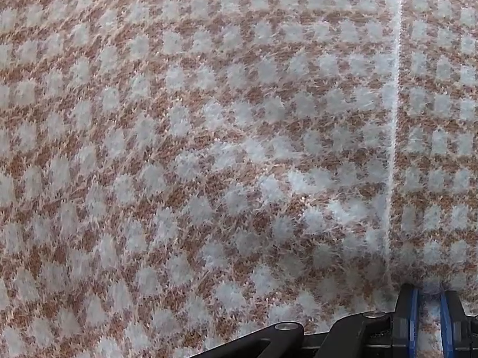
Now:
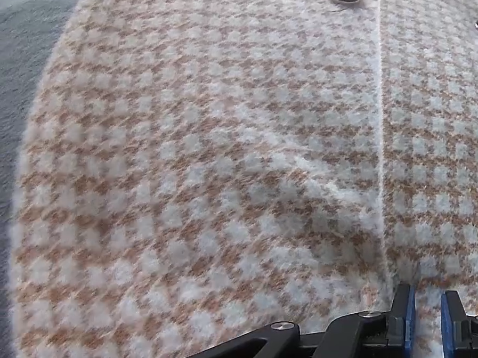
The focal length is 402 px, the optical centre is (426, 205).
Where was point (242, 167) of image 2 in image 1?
[221, 207]
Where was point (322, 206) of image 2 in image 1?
[325, 242]
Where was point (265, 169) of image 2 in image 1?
[251, 205]
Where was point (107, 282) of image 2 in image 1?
out of view
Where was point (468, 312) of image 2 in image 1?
hidden
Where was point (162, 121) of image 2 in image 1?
[111, 144]
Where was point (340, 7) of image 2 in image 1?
out of view
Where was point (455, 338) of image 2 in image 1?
on the gripper
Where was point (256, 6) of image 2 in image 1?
out of view
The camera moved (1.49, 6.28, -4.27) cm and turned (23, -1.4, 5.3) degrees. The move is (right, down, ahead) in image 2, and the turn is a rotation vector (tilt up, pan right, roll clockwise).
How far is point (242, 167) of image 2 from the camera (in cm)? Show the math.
Match in image 1: (221, 207)
Lens distortion: too large to triangulate
Depth by eye ≈ 14.2 cm
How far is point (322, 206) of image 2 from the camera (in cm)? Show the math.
Match in image 1: (325, 242)
Lens distortion: small
Corrected for the turn = (325, 242) rotated by (-23, 1.4, -5.3) degrees = (335, 431)
Disparity in y = 431 - 206 = 225 px
Pixels from centre = 431 - 205 = 226 px
Depth = (focal length × move down - pixels from centre × move ahead) / disparity = (402 × 6.28 - 226 × (-4.27)) / 225 = (2524.56 - (-965.02)) / 225 = 3489.58 / 225 = 15.5 cm
